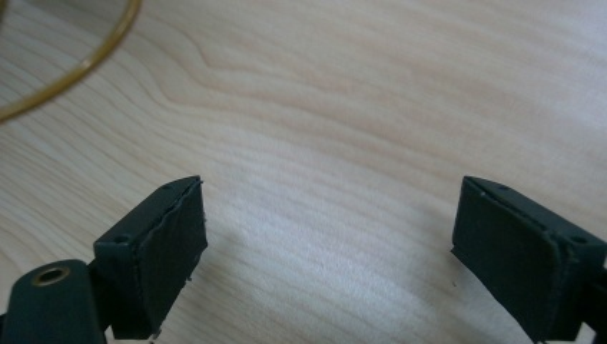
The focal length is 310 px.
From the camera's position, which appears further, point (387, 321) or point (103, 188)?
point (103, 188)

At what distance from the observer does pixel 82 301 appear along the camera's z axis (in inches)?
2.03

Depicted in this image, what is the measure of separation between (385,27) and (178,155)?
115 millimetres

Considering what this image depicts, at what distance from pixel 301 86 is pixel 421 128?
0.055m

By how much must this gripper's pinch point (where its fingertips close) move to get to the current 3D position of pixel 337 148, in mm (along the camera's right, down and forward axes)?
(5, -16, 12)

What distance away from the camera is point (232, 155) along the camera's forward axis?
0.125m

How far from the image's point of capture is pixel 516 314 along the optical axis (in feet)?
0.229

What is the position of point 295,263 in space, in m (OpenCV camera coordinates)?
(-0.002, 0.031, 0.106)

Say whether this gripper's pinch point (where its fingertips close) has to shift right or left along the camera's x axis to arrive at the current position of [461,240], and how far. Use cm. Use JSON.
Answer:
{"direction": "right", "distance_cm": 4.0}

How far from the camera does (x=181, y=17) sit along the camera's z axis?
0.535 ft

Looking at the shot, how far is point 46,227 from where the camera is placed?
0.116 m

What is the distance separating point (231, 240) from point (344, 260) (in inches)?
1.58

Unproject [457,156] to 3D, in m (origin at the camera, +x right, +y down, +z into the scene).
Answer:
(0.060, -0.006, 0.121)

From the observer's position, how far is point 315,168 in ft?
0.398

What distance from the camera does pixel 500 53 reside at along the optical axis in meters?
0.143

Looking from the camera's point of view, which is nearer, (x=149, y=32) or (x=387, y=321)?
(x=387, y=321)

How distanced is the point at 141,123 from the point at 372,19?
121 mm

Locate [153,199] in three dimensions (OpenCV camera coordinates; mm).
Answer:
(-36, 7, 75)

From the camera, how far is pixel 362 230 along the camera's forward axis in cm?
11.0

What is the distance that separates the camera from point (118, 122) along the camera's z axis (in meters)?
0.135

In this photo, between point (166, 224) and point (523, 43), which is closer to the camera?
point (166, 224)

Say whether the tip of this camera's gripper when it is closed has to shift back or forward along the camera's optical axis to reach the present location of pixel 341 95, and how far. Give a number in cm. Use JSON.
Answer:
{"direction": "forward", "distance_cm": 2.4}

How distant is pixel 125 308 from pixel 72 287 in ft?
0.038

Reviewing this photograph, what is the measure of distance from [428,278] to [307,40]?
118 mm

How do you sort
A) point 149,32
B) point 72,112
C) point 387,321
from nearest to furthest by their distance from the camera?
point 387,321 → point 72,112 → point 149,32

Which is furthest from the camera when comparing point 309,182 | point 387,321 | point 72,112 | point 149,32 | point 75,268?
point 149,32

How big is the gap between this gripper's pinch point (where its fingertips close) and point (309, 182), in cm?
0.9
